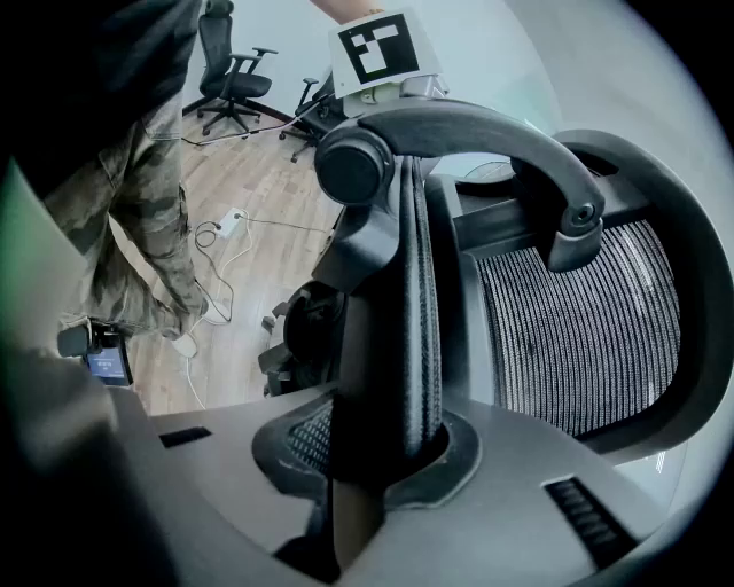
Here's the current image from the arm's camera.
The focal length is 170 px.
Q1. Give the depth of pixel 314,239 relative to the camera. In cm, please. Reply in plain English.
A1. Maybe 123.6 cm.

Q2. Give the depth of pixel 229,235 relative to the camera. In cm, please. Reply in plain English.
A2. Maybe 87.1 cm.

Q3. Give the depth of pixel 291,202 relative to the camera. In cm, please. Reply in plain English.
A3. Maybe 120.5 cm.

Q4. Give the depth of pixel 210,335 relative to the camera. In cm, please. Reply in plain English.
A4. Maybe 68.6 cm.

